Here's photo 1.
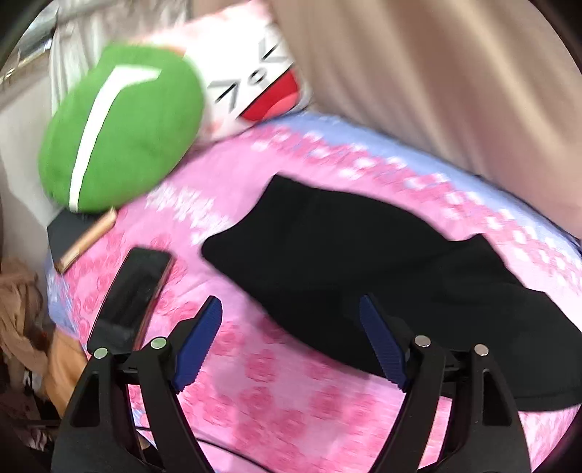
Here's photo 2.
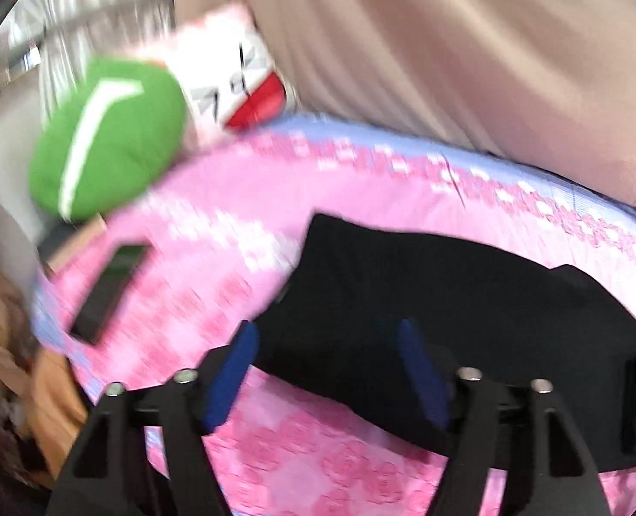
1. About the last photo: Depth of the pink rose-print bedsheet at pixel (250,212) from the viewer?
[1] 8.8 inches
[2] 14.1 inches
[2]
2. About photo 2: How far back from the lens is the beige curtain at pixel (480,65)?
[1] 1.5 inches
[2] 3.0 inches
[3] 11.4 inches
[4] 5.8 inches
[3]
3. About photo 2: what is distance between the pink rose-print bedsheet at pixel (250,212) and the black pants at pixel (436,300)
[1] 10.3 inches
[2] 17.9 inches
[1]
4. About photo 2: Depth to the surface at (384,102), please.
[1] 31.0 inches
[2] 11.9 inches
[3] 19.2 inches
[3]
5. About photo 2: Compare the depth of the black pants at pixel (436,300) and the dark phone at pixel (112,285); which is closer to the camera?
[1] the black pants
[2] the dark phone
[1]
